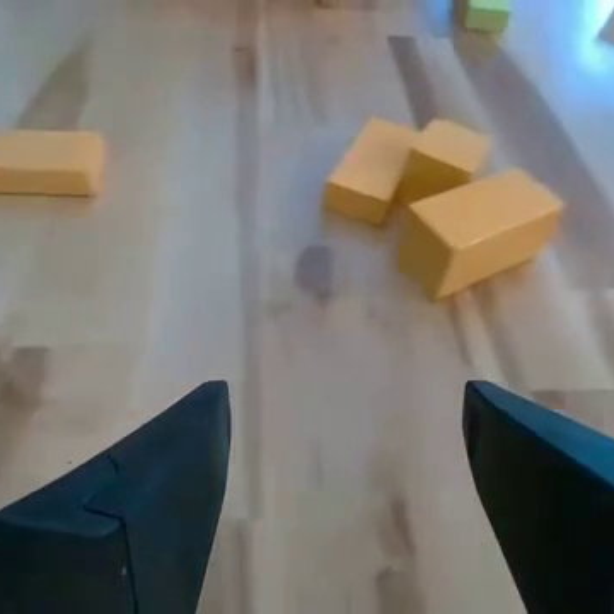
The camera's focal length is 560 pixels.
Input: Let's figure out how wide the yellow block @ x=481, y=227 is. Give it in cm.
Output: Roughly 3.7cm.
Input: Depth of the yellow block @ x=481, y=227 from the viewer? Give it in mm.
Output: Roughly 213mm.
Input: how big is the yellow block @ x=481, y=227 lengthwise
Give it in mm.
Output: Roughly 69mm.
